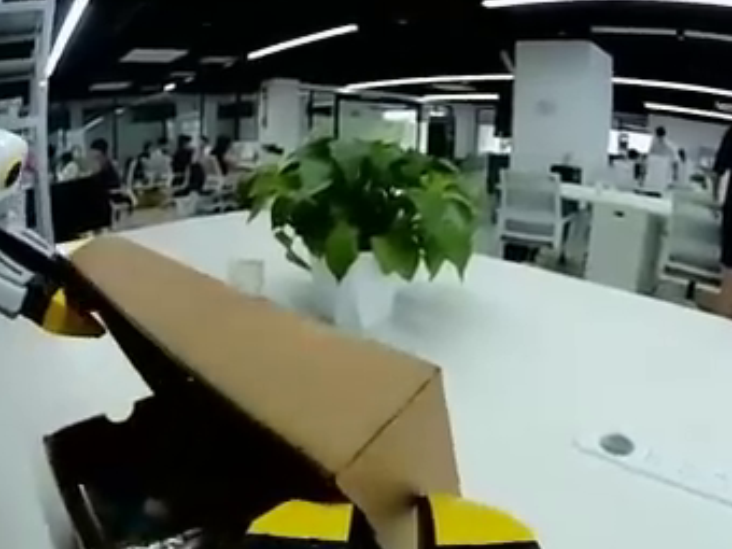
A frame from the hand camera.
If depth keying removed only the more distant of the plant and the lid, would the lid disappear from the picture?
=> No.
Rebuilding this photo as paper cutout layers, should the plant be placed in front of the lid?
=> No.
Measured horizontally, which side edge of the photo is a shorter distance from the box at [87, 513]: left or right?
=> Left.
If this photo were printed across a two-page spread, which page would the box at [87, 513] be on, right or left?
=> Left.
